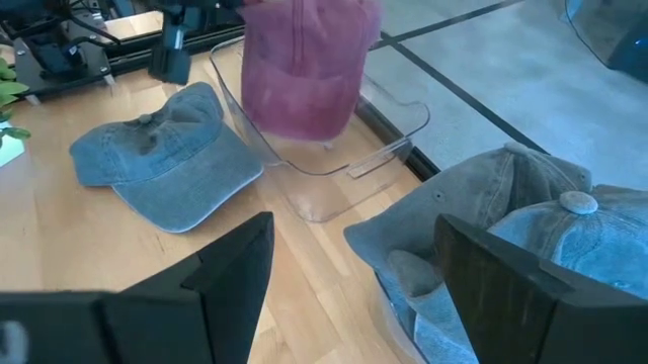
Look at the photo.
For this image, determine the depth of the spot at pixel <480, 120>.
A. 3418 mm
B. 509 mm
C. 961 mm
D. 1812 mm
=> D
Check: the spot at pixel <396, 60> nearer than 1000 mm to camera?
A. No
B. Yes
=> A
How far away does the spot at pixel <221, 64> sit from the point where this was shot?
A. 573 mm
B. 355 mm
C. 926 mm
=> A
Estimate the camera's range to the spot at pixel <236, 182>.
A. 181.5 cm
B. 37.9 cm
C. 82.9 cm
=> B
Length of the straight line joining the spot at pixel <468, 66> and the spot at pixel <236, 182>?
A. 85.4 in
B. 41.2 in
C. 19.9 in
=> A
